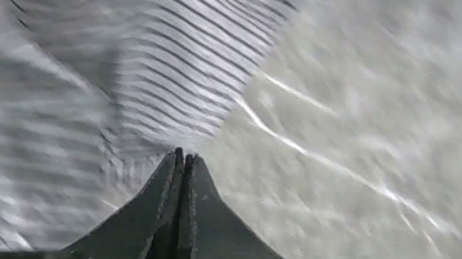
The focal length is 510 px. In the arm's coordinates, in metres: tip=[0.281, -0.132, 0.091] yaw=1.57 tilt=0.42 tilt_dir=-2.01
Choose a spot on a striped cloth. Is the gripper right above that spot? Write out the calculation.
Striped cloth: at (138, 1)
Going straight down, the gripper lands at: (265, 33)
Gap right in the picture ≈ -0.049 m
Gap up in the picture ≈ 0.012 m
Picture right, in the arm's axes = (cos(yaw), sin(yaw)) = (cos(1.57), sin(1.57)) = (0.001, 1.000)
Picture up, in the arm's axes = (-sin(yaw), cos(yaw)) = (-1.000, 0.001)
Move = gap right × picture right + gap up × picture up = -0.049 × (0.001, 1.000) + 0.012 × (-1.000, 0.001) = (-0.012, -0.049) m
Target = tip + move = (0.281, -0.132) + (-0.012, -0.049) = (0.269, -0.181) m
Length of the move = √((-0.012)² + (-0.049)²) = 0.050 m
Lined up (within 0.02 m)? 0.050 ≥ 0.02, so no
